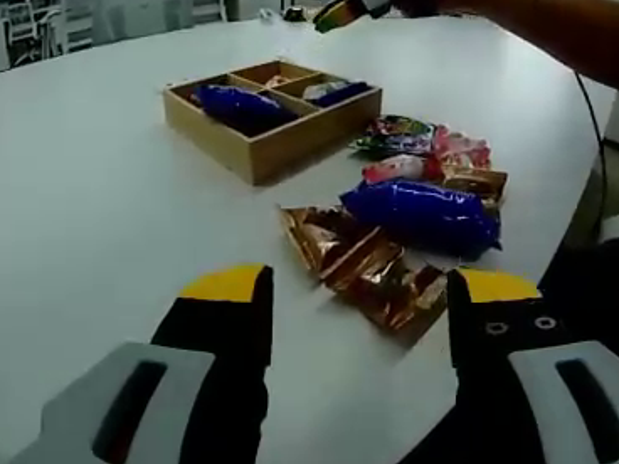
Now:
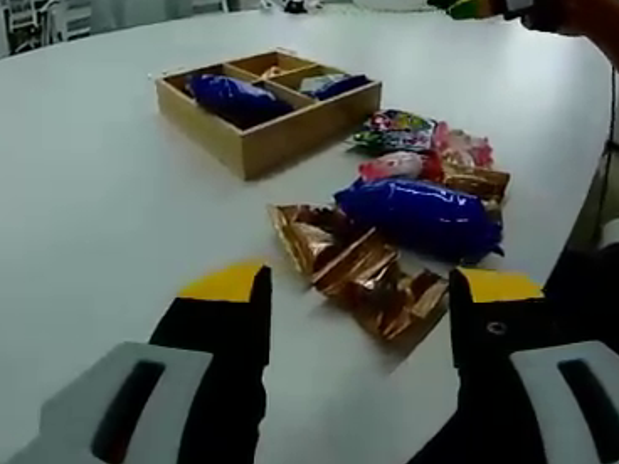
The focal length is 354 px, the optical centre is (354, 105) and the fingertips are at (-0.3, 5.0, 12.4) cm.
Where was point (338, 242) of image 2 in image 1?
[345, 241]
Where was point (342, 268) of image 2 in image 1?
[349, 265]
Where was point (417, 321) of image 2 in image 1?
[422, 313]
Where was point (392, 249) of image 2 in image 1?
[397, 246]
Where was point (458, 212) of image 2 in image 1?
[458, 210]
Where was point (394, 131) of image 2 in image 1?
[395, 136]
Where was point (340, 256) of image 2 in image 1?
[347, 254]
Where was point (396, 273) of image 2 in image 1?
[400, 268]
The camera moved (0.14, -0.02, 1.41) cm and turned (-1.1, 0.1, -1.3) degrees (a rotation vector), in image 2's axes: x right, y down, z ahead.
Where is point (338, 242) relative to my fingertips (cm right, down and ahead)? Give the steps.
In image 1: (345, 241)
Lens distortion: small
Without the rotation = (345, 241) rotated by (1.1, -0.1, 1.3) degrees = (341, 233)
Shift in y = 233 − 242 = -9 px, too small to triangulate
Estimated depth ≈ 21.6 cm
Right of the camera ≈ -1.0 cm
Down from the camera ≈ 8.9 cm
Offset = (right, down, depth) − fingertips = (-1.0, 8.9, 21.6) − (-0.3, 5.0, 12.4) = (-0.7, 3.9, 9.2) cm
Between the fingers? no
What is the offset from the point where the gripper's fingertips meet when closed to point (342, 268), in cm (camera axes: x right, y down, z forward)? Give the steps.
In image 1: (349, 265)
Lens distortion: large, but it mostly cancels out here
Without the rotation = (349, 265) rotated by (1.1, -0.1, 1.3) degrees = (345, 257)
Shift in y = 257 − 268 = -11 px
Pixels from centre = 257 − 105 = 152 px
Depth = (focal length × move down − pixels from centre × move ahead) ÷ shift = (354 × (-0.02) − 152 × 1.41) ÷ (-11) = (-7.08 − 214.32) ÷ (-11) = -221.4 ÷ (-11) = 20.1 cm
Right of the camera ≈ -0.8 cm
Down from the camera ≈ 10.0 cm
Offset = (right, down, depth) − fingertips = (-0.8, 10.0, 20.1) − (-0.3, 5.0, 12.4) = (-0.5, 5.0, 7.7) cm
Between the fingers? no
